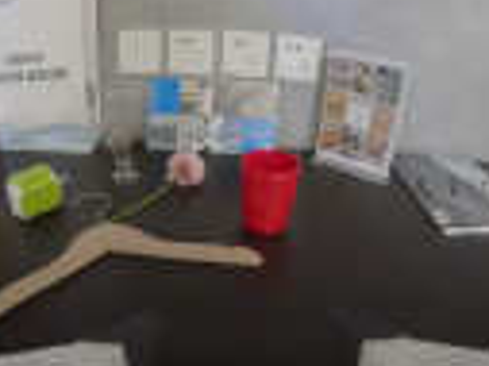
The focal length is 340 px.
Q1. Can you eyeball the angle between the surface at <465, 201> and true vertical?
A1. About 89 deg.

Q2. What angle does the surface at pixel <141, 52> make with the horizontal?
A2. About 89 deg.

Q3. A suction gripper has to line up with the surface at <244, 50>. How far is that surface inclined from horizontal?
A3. About 89 deg.

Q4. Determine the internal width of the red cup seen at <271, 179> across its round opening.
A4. About 6.0 cm.

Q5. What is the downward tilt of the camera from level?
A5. About 28 deg.

